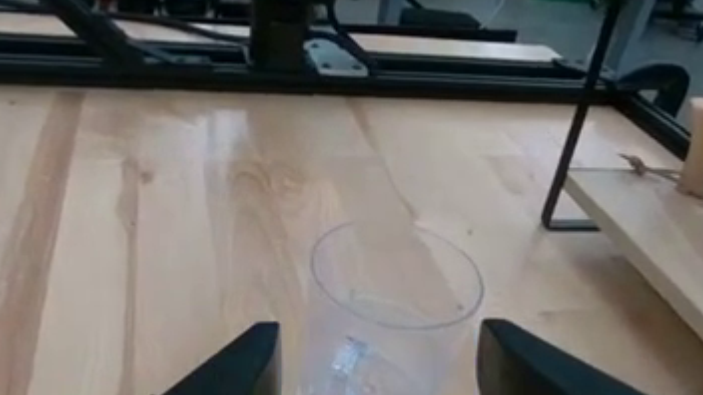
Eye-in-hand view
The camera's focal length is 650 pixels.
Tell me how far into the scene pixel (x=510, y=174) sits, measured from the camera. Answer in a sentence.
The range from the camera to pixel (x=510, y=174) is 21.2 inches.
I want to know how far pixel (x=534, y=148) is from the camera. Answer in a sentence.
Pixel (x=534, y=148) is at a depth of 23.2 inches.
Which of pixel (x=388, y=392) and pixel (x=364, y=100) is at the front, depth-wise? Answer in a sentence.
For pixel (x=388, y=392) versus pixel (x=364, y=100), closer to the camera is pixel (x=388, y=392).
